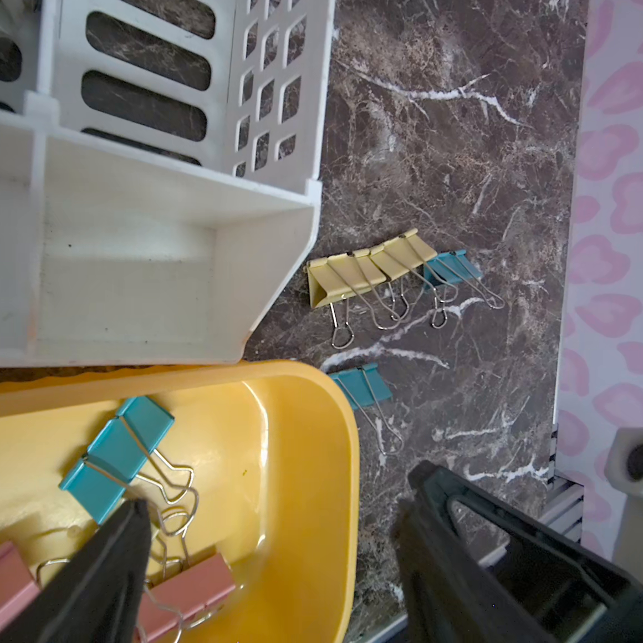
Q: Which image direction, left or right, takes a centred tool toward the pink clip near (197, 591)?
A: Left.
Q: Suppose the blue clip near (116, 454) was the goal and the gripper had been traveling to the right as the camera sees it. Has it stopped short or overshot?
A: Overshot.
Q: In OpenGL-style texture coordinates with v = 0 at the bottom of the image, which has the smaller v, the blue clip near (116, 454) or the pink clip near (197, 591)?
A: The pink clip.
